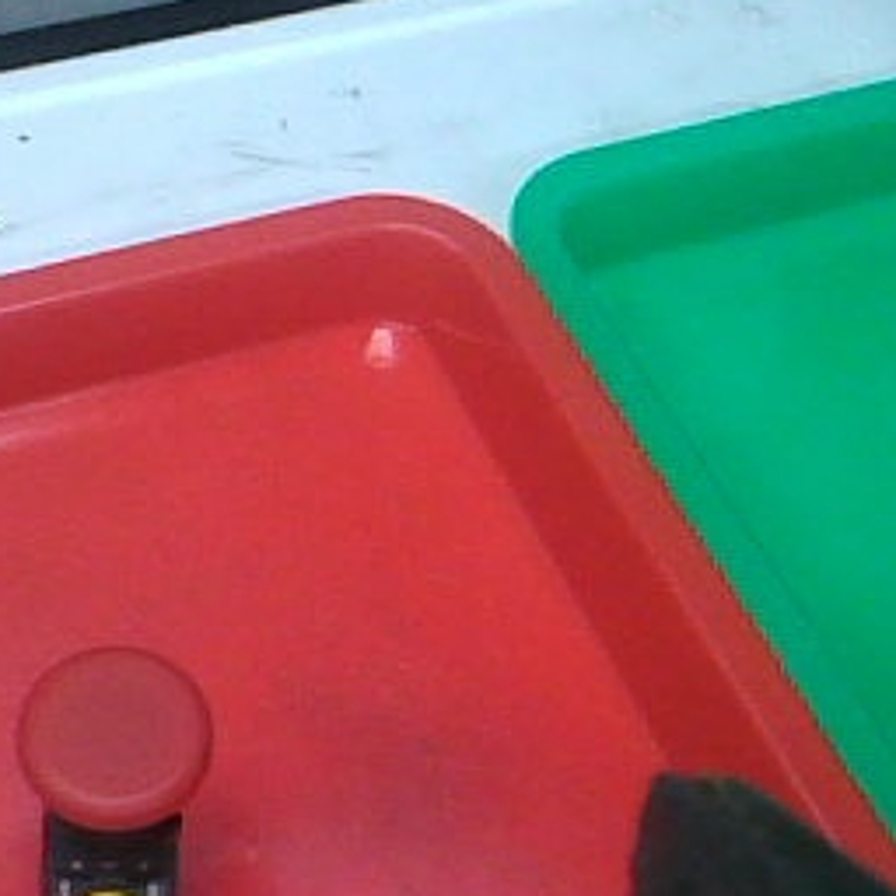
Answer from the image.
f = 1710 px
[request] From this photo, how wide is the red button?
[reply] about 3.7 cm
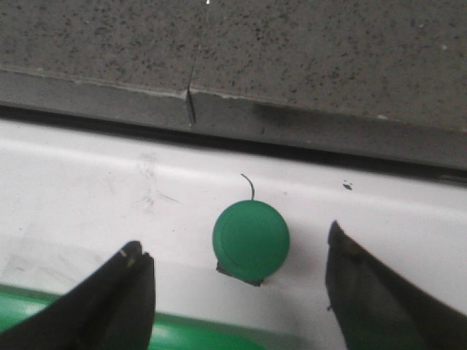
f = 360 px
[request] From this photo, how wide is the green button?
[reply] about 3.8 cm
